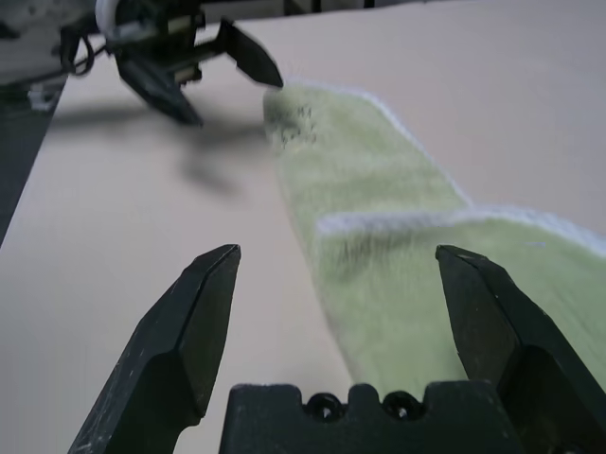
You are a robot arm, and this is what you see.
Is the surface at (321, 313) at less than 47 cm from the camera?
Yes
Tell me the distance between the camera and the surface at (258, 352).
Roughly 18.6 cm
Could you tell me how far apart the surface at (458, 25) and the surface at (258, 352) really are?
Roughly 60.8 cm
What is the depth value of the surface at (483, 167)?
Roughly 30.1 cm
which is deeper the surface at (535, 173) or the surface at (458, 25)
The surface at (458, 25)
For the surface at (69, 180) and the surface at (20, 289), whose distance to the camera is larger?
The surface at (69, 180)
